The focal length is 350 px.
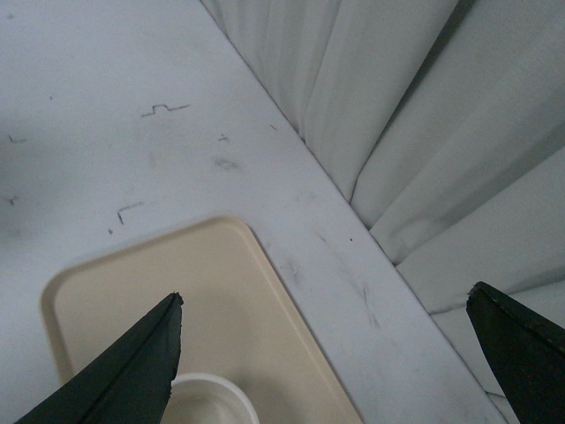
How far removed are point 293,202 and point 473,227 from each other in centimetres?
23.5

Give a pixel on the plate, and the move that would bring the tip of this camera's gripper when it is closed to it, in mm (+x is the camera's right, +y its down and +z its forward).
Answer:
(212, 291), offset (-84, 59, 280)

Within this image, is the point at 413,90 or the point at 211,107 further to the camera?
the point at 211,107

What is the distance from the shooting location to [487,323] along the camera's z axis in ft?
0.269

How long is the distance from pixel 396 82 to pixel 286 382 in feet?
1.014

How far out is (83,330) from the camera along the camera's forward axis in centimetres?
32.6

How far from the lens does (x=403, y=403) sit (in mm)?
371

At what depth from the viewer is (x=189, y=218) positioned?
0.425 metres

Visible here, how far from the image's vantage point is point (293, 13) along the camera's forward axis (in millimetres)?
429

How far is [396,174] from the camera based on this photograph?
38.3 centimetres

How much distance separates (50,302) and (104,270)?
0.176ft

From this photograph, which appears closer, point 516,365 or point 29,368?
point 516,365

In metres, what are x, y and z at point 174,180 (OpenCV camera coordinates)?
(-0.139, -0.046, 0.448)

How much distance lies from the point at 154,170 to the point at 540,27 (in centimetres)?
40.0

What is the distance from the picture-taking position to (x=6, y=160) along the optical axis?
0.400 m

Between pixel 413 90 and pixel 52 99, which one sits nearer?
pixel 413 90

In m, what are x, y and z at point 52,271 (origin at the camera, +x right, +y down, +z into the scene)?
(-0.230, 0.055, 0.348)

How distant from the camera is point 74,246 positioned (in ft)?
1.203
